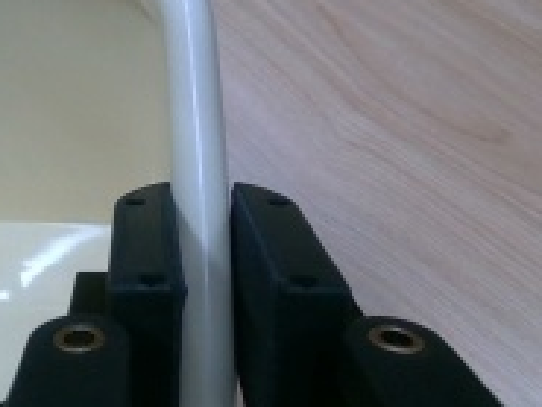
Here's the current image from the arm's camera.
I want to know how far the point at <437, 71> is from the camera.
29.6cm.

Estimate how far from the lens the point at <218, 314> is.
9.0cm.

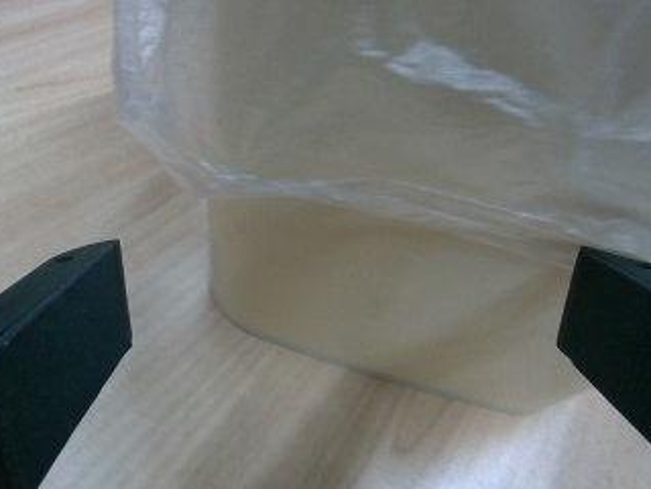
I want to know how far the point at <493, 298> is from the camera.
10.5cm.

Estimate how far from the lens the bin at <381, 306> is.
11.9cm.

